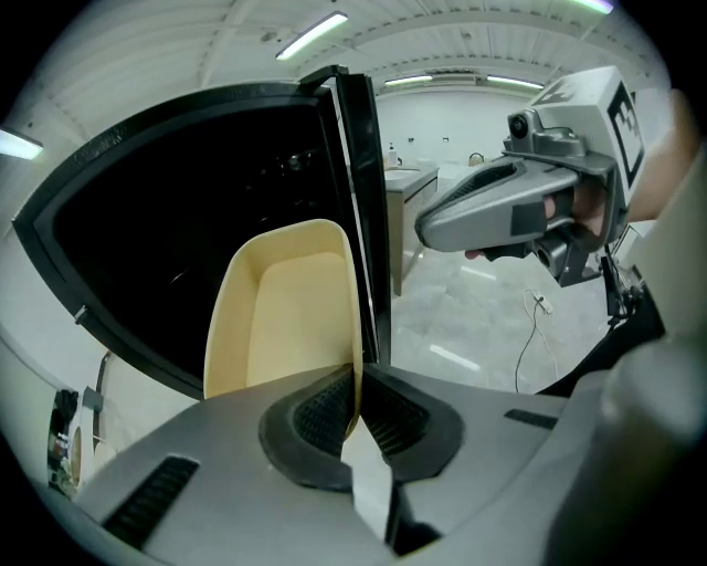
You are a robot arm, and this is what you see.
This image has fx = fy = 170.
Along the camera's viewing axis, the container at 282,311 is 149 millimetres out.
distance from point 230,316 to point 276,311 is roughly 45 millimetres
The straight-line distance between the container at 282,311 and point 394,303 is 1105 millimetres.
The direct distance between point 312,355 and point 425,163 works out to 5949 millimetres.
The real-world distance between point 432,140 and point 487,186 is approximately 5996 millimetres.
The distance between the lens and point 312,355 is 133 millimetres.
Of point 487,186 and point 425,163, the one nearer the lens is point 487,186.
